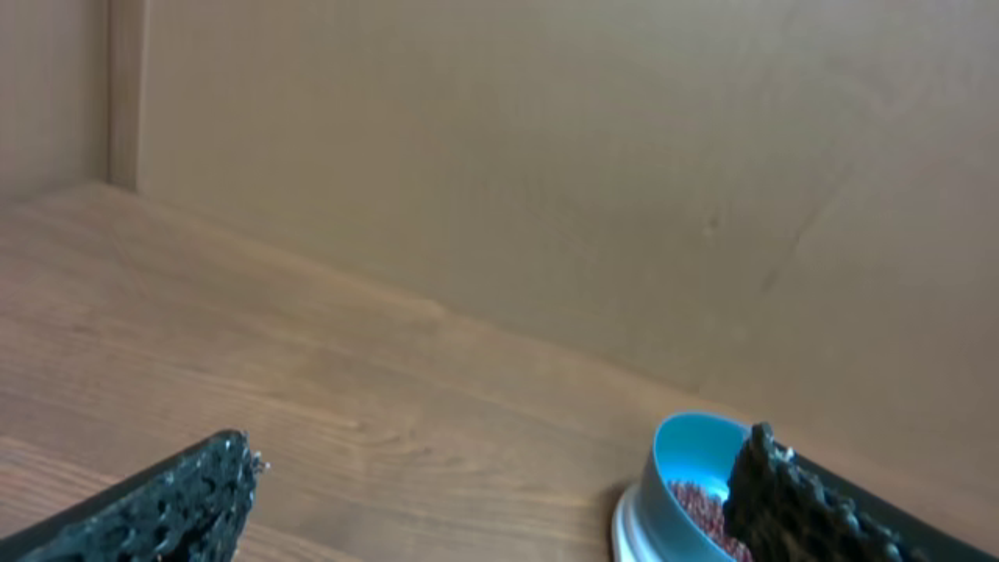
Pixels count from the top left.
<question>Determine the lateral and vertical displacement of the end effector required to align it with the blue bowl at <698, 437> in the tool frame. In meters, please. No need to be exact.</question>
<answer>Right 0.19 meters, then down 0.27 meters.</answer>
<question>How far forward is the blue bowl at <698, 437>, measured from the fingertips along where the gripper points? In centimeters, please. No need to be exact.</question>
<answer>Approximately 29 centimeters.</answer>
